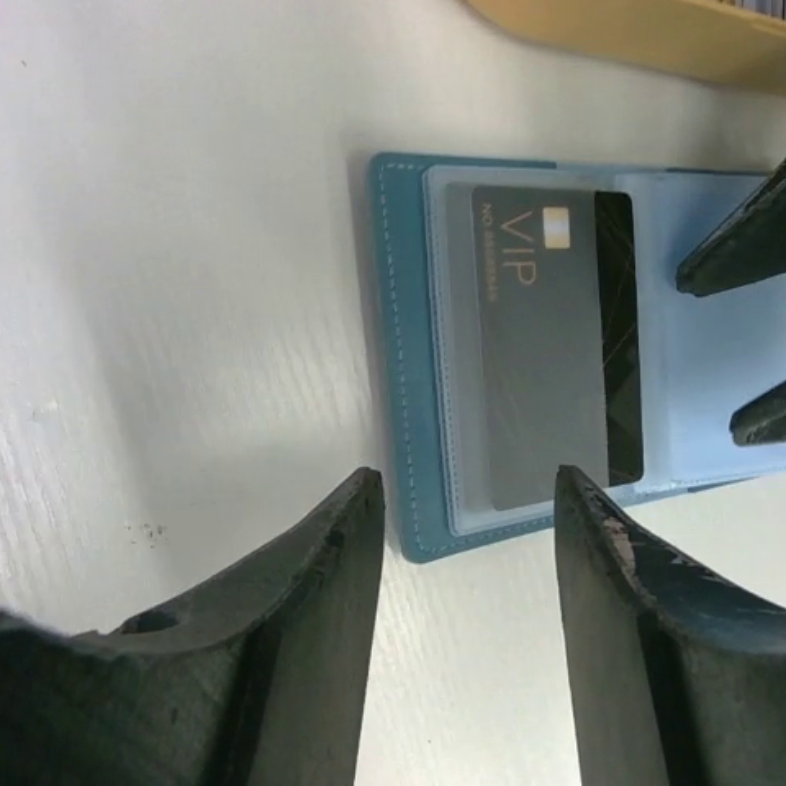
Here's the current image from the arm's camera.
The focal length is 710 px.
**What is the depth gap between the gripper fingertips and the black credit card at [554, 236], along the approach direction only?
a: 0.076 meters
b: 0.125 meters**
a

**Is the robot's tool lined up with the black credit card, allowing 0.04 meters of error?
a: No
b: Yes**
b

